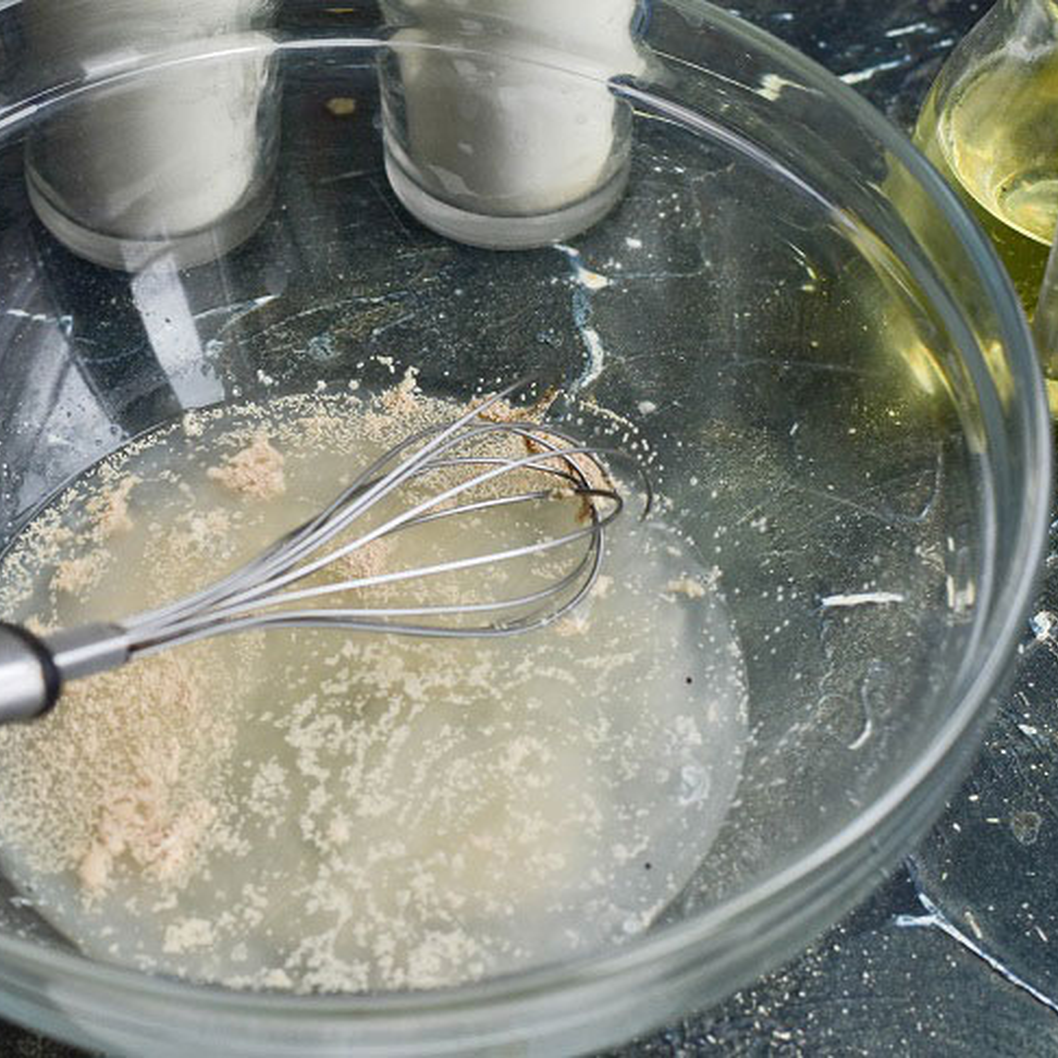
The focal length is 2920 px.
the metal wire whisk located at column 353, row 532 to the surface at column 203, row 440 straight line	4.2cm.
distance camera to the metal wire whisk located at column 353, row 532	59.1cm.
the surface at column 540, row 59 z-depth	59.3cm.
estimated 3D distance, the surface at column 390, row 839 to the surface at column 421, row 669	4.0cm.
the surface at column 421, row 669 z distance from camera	56.6cm.
